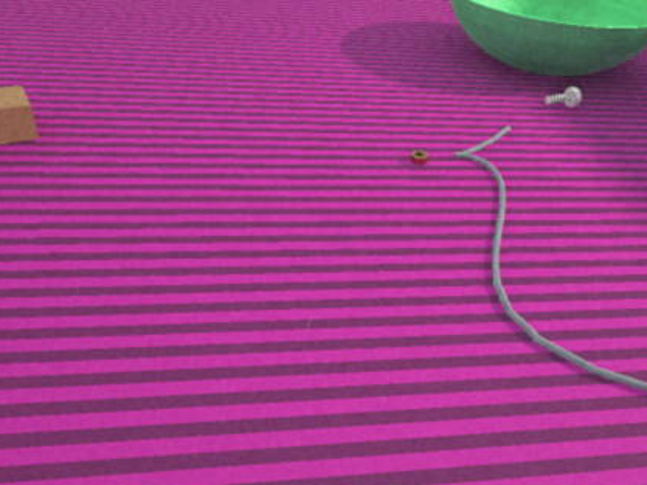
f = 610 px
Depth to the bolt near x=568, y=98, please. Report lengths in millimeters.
~460 millimeters

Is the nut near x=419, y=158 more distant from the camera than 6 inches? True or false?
true

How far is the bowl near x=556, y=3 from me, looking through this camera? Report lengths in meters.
~0.607 meters

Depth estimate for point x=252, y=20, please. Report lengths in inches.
~24.0 inches

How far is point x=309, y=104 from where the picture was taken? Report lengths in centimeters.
~44.5 centimeters

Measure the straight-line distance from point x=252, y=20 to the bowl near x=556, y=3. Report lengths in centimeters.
~30.5 centimeters

